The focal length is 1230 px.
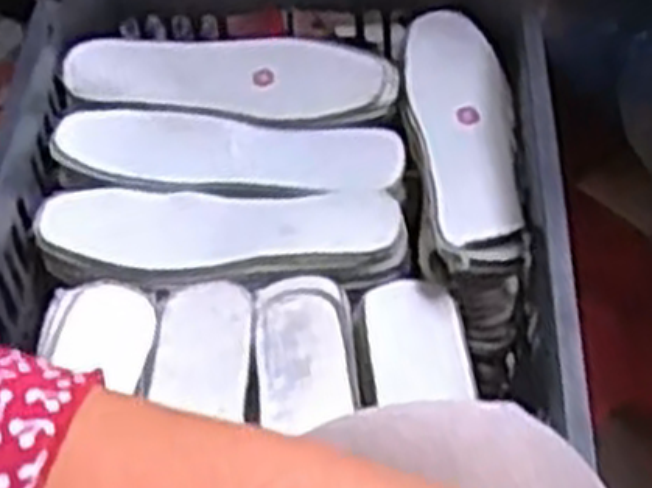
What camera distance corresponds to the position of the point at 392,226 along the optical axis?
780 millimetres

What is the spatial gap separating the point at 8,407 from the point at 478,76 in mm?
599

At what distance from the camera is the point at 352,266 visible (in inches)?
30.55

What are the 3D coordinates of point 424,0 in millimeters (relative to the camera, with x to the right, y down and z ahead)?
(70, -175, 875)

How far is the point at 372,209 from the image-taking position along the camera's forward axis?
2.598 feet

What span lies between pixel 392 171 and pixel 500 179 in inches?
2.80

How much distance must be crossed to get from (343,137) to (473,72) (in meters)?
0.107

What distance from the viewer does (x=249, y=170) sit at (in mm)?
826

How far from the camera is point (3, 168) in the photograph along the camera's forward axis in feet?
2.585

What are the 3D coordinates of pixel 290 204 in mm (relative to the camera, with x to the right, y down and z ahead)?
(-23, -26, 810)

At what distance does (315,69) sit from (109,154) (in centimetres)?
15.3

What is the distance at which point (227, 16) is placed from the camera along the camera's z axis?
90.7cm

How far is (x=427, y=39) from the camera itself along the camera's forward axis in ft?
2.885

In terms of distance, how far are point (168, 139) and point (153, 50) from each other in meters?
0.084

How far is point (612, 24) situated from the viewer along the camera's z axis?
0.959m

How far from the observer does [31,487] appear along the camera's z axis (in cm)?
29.4

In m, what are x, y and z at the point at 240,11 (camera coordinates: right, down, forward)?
(-0.063, -0.172, 0.907)
